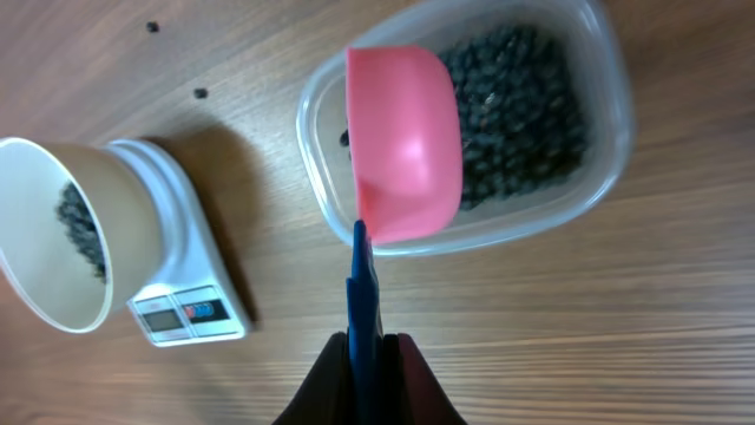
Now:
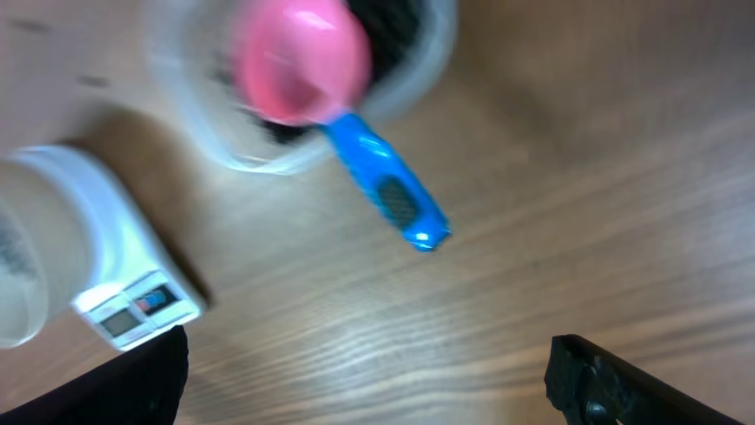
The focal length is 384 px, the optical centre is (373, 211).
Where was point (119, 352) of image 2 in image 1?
[154, 346]
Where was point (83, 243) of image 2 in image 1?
[151, 250]
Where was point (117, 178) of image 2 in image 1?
[193, 186]
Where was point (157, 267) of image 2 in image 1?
[214, 282]
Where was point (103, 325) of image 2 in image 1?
[145, 317]
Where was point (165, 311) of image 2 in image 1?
[211, 323]
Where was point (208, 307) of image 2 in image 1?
[253, 329]
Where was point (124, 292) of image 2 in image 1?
[174, 295]
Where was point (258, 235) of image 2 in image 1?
[324, 279]
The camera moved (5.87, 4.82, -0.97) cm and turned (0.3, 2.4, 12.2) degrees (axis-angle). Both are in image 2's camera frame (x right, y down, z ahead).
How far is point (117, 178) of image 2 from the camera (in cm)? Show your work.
Match in image 1: (193, 186)
Lens distortion: small
Corrected for the turn = (193, 186) rotated by (-0.3, -2.4, -12.2) degrees = (172, 229)
Parallax in x = 172 - 117 = 55 px
Pixels from centre = 172 - 373 = -201 px
Depth = (focal length · move right - pixels from centre · move ahead) / parallax = (384 · 5.87 - (-201) · (-0.97)) / 55 = (2254.08 - 194.97) / 55 = 2059.11 / 55 = 37.4 cm
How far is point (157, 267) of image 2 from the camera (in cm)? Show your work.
Match in image 1: (214, 282)
Lens distortion: small
Corrected for the turn = (214, 282) rotated by (-0.3, -2.4, -12.2) degrees = (214, 320)
Parallax in x = 214 - 157 = 57 px
Pixels from centre = 214 - 373 = -159 px
Depth = (focal length · move right - pixels from centre · move ahead) / parallax = (384 · 5.87 - (-159) · (-0.97)) / 57 = (2254.08 - 154.23) / 57 = 2099.85 / 57 = 36.8 cm
